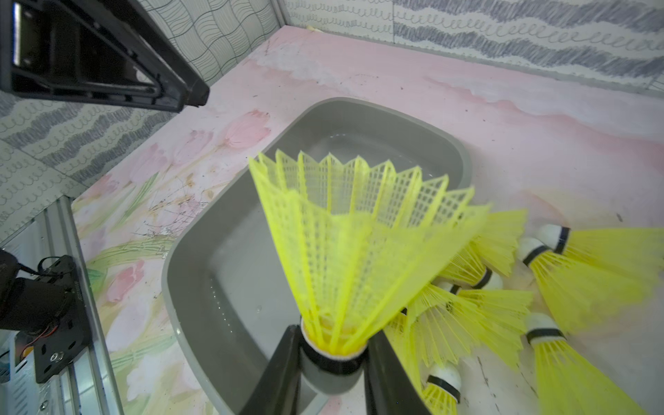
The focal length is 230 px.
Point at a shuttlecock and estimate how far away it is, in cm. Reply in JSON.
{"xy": [584, 291], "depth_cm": 18.8}
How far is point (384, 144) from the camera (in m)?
0.36
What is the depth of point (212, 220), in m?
0.32
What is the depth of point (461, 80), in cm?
40.1
